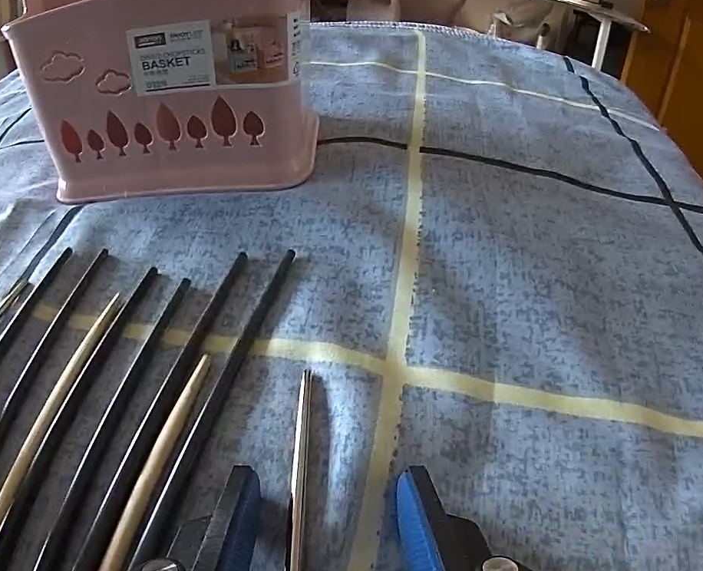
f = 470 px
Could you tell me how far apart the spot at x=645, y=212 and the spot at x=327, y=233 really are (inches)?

7.1 inches.

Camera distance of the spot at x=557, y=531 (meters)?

0.111 meters.

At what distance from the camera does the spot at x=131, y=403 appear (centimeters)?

13.7 centimeters.

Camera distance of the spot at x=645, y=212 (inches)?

9.1 inches.

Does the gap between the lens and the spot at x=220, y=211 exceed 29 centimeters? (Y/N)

N.

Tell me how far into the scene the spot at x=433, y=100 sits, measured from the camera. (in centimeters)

31.7 centimeters.

